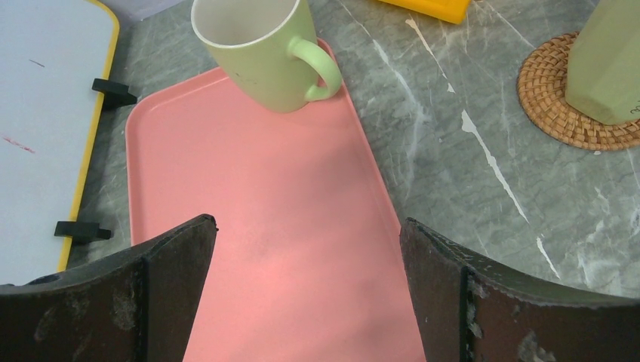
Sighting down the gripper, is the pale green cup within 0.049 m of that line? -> yes
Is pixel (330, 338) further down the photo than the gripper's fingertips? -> Yes.
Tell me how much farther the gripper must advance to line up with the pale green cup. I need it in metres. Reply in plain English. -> Estimated 0.125 m.
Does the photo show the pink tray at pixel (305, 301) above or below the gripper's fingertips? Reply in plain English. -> In the photo, the pink tray at pixel (305, 301) is below the gripper's fingertips.
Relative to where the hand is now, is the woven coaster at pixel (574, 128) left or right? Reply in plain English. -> Right, as far as I can tell.
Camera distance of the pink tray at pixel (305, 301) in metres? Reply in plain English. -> 0.246 m from the camera.
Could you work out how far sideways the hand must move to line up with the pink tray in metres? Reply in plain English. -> For the pink tray: 0.004 m left.
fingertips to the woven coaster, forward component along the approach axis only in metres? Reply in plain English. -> Approx. 0.106 m.
